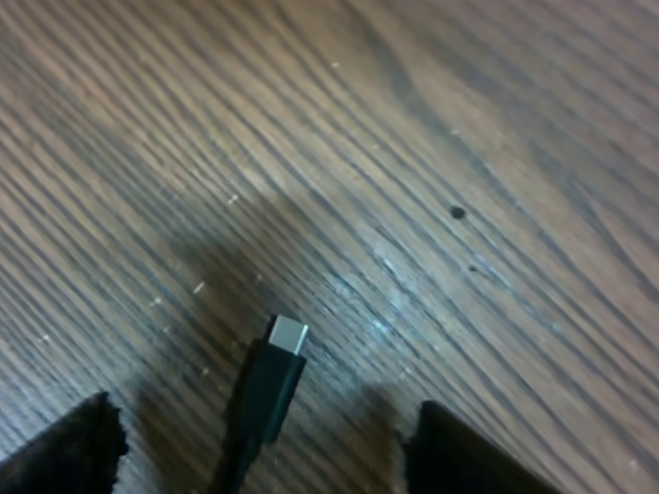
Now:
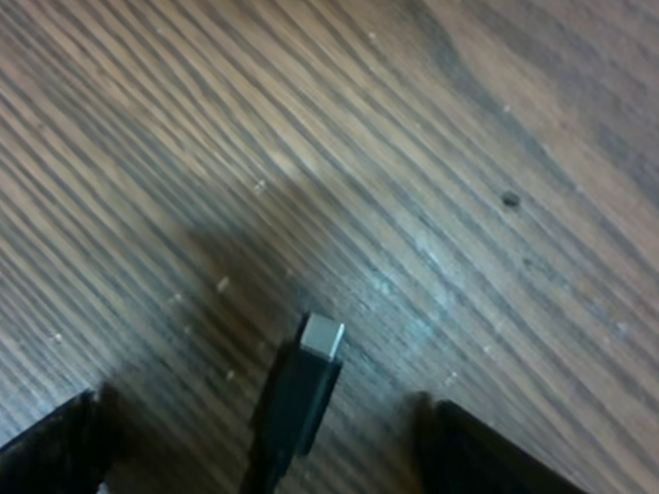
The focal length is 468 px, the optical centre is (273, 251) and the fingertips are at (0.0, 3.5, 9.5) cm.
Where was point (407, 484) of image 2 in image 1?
[366, 468]
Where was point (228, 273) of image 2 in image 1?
[205, 279]
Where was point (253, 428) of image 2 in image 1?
[226, 419]
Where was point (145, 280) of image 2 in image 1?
[128, 285]
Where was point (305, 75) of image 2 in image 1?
[274, 99]
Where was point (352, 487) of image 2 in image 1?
[316, 472]
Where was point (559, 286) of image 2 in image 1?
[500, 290]
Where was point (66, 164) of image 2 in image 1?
[55, 178]
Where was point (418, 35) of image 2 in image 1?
[376, 65]
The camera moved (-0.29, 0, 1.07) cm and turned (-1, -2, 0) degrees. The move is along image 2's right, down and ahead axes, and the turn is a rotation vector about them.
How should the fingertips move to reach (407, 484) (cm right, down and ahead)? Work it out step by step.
In image 1: (366, 468)
Lens distortion: small
Without the rotation = (366, 468) rotated by (1, 2, 0) degrees = (382, 460)
Disparity in x = 382 - 407 = -25 px
Pixels from centre = 382 - 273 = 109 px
Depth = (focal length * move right - pixels from centre * move ahead) / disparity = (468 * (-0.29) - 109 * 1.07) / (-25) = (-135.72 - 116.63) / (-25) = -252.35 / (-25) = 10.1 cm
Right of the camera = (x - centre x) * depth / focal length = (407 - 273) * 10.1 / 468 = 2.9 cm
Down from the camera = (y - centre y) * depth / focal length = (484 - 251) * 10.1 / 468 = 5.0 cm
Offset = (right, down, depth) - fingertips = (2.9, 5.0, 10.1) - (0.0, 3.5, 9.5) = (2.9, 1.5, 0.6) cm
If I closed now, would that point be between the fingertips? maybe
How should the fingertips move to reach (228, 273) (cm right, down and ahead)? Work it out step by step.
In image 1: (205, 279)
Lens distortion: small
Without the rotation = (205, 279) rotated by (1, 2, 0) degrees = (222, 271)
Disparity in x = 222 - 228 = -6 px, too small to triangulate
Estimated depth: about 10.3 cm
Right of the camera = (x - centre x) * depth / focal length = (228 - 273) * 10.3 / 468 = -1.0 cm
Down from the camera = (y - centre y) * depth / focal length = (273 - 251) * 10.3 / 468 = 0.5 cm
Offset = (right, down, depth) - fingertips = (-1.0, 0.5, 10.3) - (0.0, 3.5, 9.5) = (-1.0, -3.0, 0.8) cm
If I closed now, would that point be between the fingertips? no
